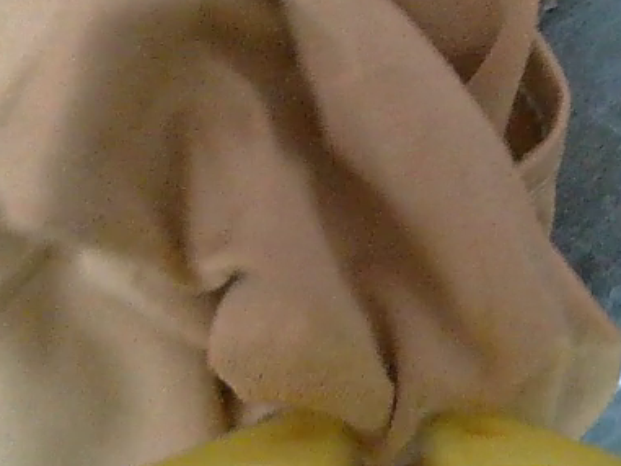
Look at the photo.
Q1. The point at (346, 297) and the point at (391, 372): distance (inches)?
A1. 0.5

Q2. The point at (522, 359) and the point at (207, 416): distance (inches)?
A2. 1.9

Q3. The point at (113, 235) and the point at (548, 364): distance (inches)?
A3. 2.4

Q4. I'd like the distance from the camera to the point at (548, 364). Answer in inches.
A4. 3.5

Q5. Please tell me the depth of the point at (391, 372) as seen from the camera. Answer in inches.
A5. 3.6

